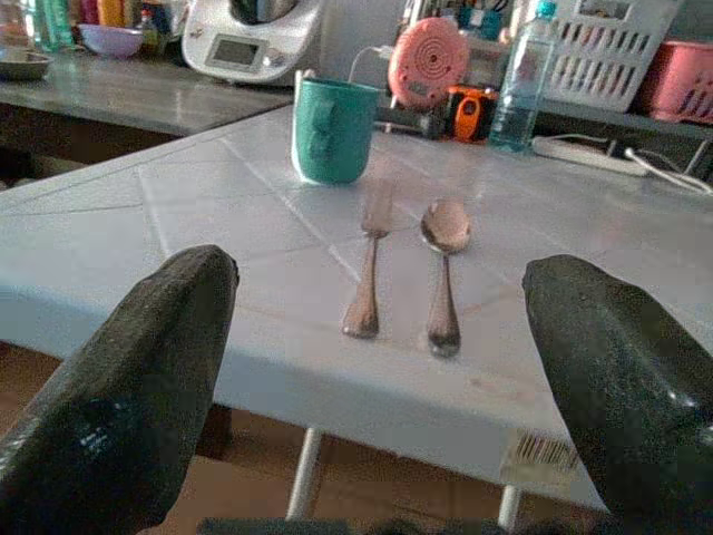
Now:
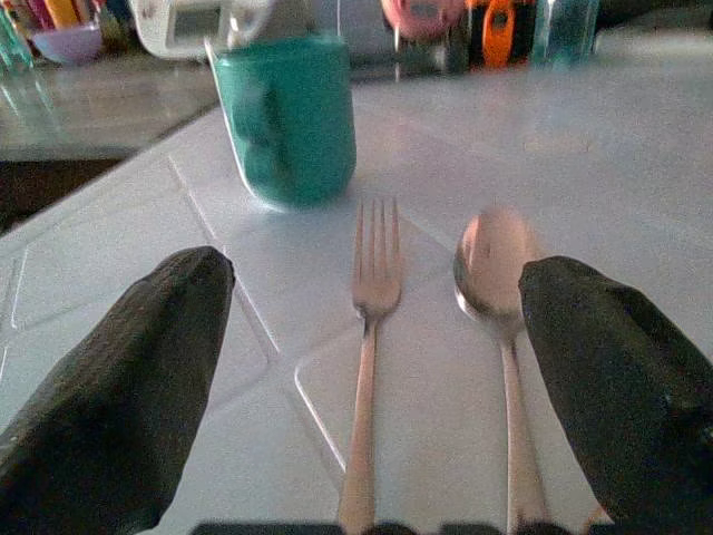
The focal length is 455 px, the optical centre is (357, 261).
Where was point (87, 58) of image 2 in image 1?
[123, 54]
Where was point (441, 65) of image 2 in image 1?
[424, 128]
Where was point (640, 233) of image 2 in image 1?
[526, 235]
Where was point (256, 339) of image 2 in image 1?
[307, 232]
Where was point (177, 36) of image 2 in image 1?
[215, 58]
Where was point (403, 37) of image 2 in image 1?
[399, 102]
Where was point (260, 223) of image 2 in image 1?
[301, 186]
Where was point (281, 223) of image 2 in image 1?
[315, 189]
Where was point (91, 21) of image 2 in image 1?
[133, 27]
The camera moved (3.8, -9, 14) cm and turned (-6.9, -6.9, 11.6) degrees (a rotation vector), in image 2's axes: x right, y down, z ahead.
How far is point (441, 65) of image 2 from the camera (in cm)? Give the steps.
In image 1: (424, 128)
Lens distortion: small
With the camera's turn undone = (424, 128) rotated by (6.9, 6.9, -11.6) degrees = (449, 45)
Parallax in y = 45 - 65 = -20 px
Pixels from centre = 45 - 261 = -216 px
Depth = (focal length * move down - pixels from centre * move ahead) / parallax = (455 * (-9) - (-216) * 14) / (-20) = (-4095 - (-3024)) / (-20) = -1071 / (-20) = 53.5 cm
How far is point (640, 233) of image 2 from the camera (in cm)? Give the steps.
In image 1: (526, 235)
Lens distortion: small
With the camera's turn undone = (526, 235) rotated by (6.9, 6.9, -11.6) degrees = (580, 135)
Parallax in y = 135 - 233 = -98 px
Pixels from centre = 135 - 261 = -126 px
Depth = (focal length * move down - pixels from centre * move ahead) / parallax = (455 * (-9) - (-126) * 14) / (-98) = (-4095 - (-1764)) / (-98) = -2331 / (-98) = 23.8 cm
